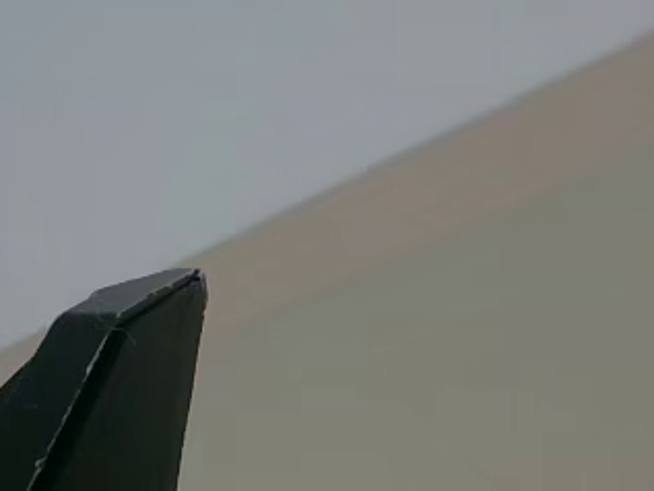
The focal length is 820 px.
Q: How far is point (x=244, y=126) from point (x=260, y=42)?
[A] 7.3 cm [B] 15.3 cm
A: A
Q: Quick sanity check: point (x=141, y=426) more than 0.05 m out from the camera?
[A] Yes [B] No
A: A
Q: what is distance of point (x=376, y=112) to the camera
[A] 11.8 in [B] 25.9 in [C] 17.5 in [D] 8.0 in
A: B
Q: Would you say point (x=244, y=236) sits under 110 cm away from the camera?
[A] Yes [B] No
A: A
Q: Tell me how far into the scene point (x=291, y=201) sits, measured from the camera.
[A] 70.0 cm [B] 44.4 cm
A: A
